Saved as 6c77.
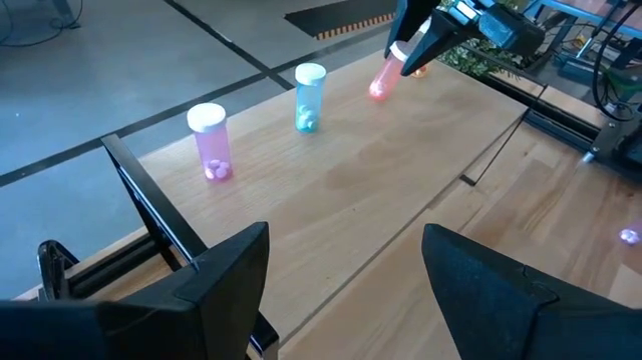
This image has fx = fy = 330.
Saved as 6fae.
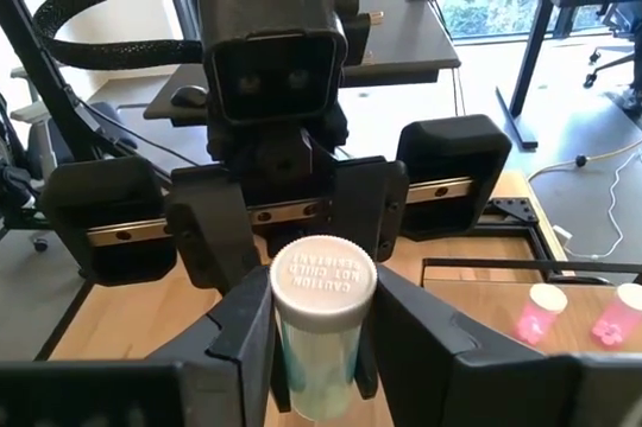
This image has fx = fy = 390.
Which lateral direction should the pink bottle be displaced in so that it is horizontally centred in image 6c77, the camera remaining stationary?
right
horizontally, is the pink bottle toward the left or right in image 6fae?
right
